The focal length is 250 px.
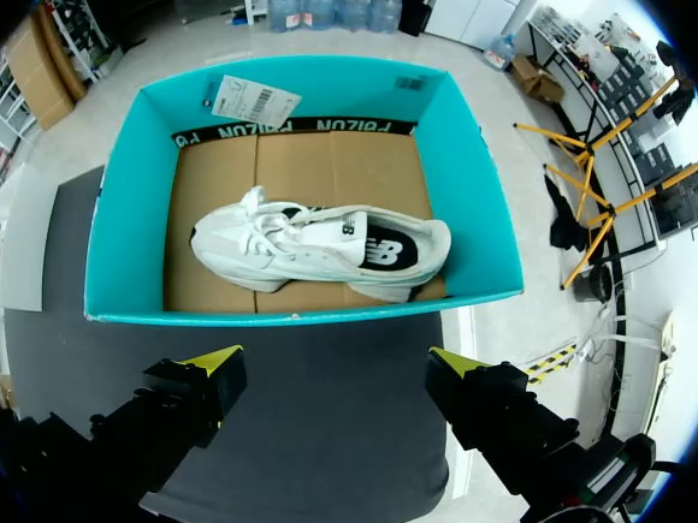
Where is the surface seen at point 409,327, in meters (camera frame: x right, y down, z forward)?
(0.081, 0.088, 0.325)

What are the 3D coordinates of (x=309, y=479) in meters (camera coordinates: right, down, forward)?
(-0.051, 0.311, 0.262)

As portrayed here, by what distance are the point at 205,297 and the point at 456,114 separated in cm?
39.2

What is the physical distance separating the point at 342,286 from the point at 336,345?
0.075 metres

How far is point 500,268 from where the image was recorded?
222mm

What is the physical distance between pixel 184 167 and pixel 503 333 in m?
1.484

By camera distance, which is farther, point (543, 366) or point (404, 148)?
point (543, 366)

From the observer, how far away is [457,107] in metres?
0.247

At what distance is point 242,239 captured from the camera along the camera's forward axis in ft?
0.789

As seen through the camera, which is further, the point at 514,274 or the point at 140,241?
the point at 140,241

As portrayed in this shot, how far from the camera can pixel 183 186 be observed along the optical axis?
1.038ft

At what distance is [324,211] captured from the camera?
241mm

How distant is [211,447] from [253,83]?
19.54 inches

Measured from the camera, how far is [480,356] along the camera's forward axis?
112.0 centimetres

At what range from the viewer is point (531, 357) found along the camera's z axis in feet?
3.798

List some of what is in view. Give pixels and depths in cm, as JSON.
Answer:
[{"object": "brown cardboard liner", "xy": [311, 171], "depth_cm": 34.8}, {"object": "paper tag", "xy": [253, 97], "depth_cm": 26.8}]

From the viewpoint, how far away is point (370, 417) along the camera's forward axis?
29.4 cm

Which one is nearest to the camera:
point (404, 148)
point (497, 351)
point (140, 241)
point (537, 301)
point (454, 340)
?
point (140, 241)
